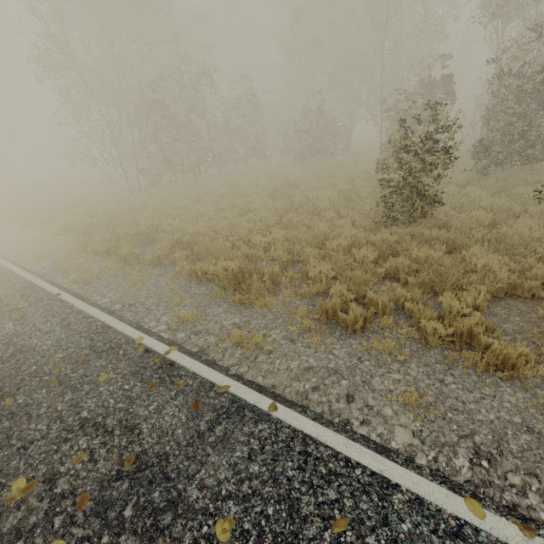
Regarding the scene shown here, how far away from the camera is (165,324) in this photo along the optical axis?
195 inches

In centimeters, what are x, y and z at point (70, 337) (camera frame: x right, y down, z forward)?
(-341, 110, 462)

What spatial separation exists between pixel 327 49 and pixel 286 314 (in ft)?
76.0

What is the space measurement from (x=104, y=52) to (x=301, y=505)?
26.6m

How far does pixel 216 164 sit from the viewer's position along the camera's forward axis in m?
19.8

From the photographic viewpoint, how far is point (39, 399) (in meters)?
3.46

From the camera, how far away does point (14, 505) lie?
2.43 m

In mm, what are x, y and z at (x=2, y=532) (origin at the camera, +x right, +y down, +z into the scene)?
(-2240, 2163, 2258)

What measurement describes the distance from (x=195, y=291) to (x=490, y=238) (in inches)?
285

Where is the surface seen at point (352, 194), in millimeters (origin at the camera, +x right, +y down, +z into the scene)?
(3073, -2976, 10406)

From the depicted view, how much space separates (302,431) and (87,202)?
55.3ft

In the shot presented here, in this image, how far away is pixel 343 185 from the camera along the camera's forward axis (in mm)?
11492

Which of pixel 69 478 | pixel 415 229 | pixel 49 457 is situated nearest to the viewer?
pixel 69 478

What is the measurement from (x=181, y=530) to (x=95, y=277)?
6381 mm

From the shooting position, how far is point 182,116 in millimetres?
16359

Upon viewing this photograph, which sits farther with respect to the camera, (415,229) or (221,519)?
(415,229)

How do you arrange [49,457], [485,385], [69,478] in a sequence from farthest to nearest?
[485,385], [49,457], [69,478]

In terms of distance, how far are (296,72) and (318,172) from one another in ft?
44.9

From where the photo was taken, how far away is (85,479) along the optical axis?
2570 mm

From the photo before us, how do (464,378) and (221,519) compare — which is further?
(464,378)

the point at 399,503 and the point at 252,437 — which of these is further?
the point at 252,437

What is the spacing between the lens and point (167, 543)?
211 cm

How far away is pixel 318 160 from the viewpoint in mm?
20641
